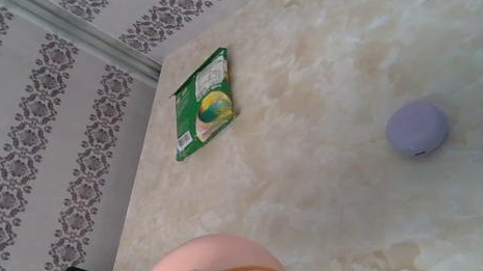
Input: gripper aperture needed for the closed lilac disc?
Options: 2.4cm | 4.9cm
Output: 4.9cm
Input: What distance is the closed lilac disc from the camera at?
Options: 61.1cm | 34.7cm
Output: 34.7cm
